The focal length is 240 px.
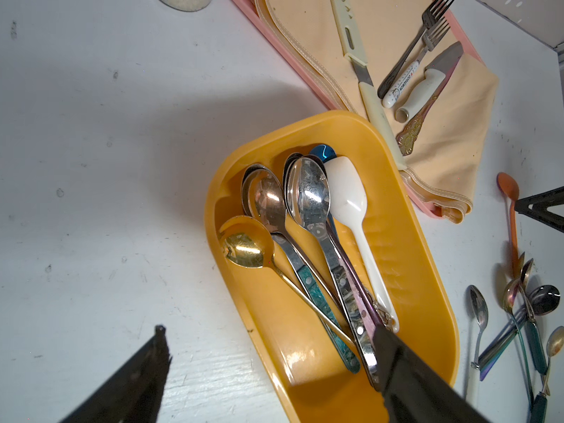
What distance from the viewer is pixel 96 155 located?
169 mm

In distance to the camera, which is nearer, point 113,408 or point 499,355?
point 113,408

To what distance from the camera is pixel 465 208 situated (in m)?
0.294

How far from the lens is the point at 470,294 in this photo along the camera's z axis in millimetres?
347

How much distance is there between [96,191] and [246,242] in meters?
0.116

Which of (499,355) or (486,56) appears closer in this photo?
(499,355)

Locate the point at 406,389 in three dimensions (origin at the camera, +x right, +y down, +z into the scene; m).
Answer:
(0.039, 0.052, 0.077)

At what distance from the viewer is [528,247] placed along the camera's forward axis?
0.427 m

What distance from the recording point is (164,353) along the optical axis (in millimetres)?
90

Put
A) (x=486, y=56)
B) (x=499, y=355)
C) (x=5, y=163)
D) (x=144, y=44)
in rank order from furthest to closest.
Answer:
(x=486, y=56)
(x=499, y=355)
(x=144, y=44)
(x=5, y=163)

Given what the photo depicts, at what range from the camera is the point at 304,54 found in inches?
9.76

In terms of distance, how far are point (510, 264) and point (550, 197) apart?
5.26 inches

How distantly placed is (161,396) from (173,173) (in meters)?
0.148

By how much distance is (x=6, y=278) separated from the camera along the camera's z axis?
144 millimetres

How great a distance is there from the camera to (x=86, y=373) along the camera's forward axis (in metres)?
0.158

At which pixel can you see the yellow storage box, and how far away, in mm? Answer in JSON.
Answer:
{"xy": [337, 117], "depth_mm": 184}

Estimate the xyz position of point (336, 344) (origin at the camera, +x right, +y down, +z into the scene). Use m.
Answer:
(0.051, 0.119, 0.230)
